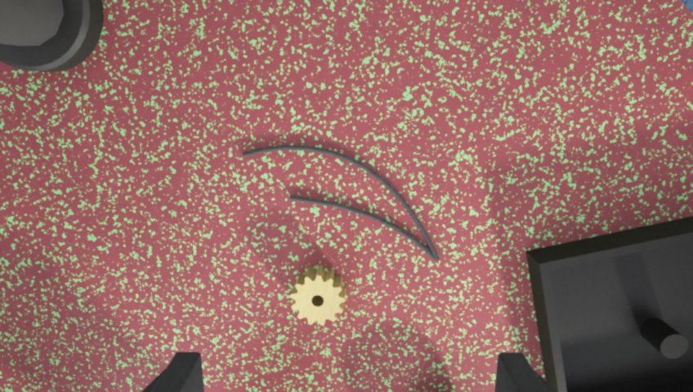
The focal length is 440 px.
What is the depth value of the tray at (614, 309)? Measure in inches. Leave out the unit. 14.2
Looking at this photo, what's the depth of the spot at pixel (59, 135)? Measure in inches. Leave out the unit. 13.4
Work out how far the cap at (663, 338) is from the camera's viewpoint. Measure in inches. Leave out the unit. 13.3
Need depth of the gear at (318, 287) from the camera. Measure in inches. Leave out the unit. 13.5
